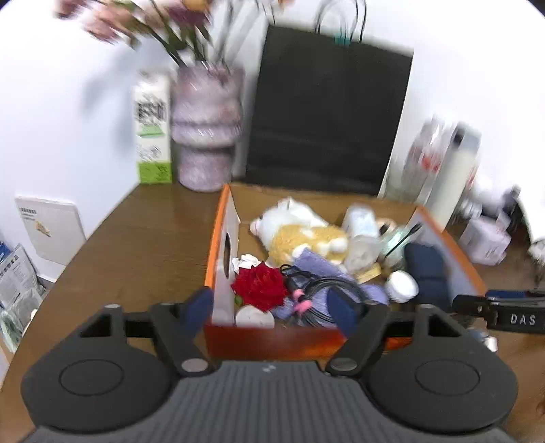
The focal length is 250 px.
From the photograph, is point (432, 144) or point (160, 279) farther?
point (432, 144)

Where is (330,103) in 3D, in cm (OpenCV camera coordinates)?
(9.6, -20.4, 37.2)

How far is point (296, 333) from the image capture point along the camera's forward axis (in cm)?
18.7

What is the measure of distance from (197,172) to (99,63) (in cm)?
39.8

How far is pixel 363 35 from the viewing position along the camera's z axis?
37.0 cm

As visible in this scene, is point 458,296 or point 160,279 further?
point 160,279

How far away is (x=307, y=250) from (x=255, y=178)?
214 millimetres

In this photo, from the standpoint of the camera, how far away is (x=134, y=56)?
406 millimetres

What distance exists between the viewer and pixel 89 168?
1.852ft

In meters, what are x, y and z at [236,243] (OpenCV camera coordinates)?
(-0.048, 0.021, 0.345)

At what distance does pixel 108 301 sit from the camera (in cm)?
24.9

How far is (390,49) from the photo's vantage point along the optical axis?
302 mm

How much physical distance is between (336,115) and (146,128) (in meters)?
0.34

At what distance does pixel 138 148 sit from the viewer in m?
0.43

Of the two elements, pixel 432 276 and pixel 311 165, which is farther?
pixel 311 165

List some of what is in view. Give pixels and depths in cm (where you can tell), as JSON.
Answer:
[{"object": "clear plastic container", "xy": [360, 232]}, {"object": "orange-rimmed cardboard box", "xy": [213, 245], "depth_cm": 24.6}, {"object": "green-and-white carton", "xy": [153, 129], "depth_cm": 41.3}, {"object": "white-and-yellow plush toy", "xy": [300, 232], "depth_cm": 30.4}, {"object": "navy pouch", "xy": [425, 269], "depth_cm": 29.4}, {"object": "black paper bag", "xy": [326, 112], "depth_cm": 38.2}]

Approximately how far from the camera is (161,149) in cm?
43.8
